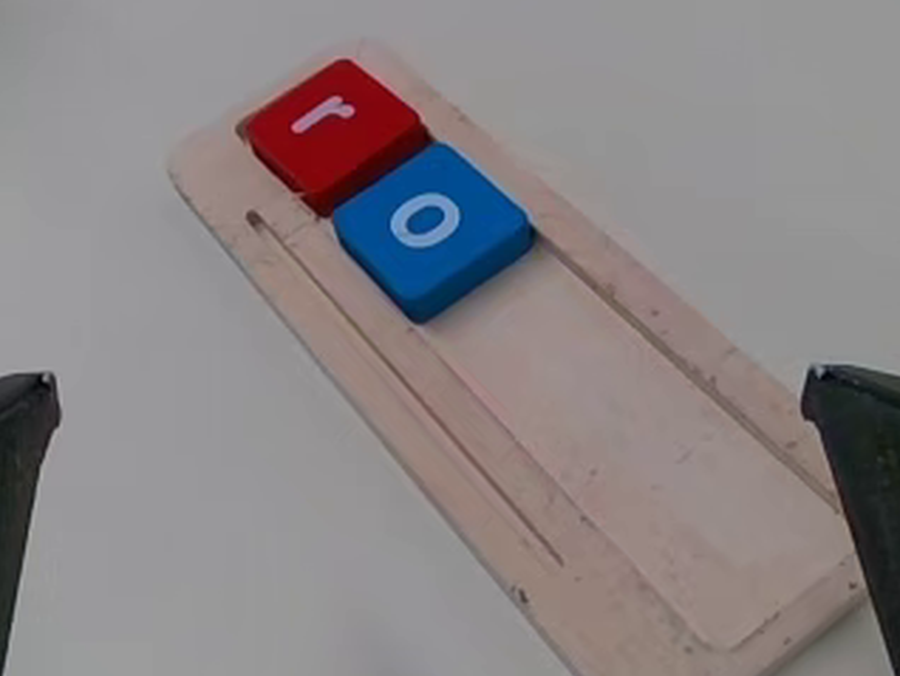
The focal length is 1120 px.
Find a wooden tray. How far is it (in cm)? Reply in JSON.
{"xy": [621, 462], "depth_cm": 21.3}
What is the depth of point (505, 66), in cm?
27.6
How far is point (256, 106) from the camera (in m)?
0.29
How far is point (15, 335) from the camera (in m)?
0.27
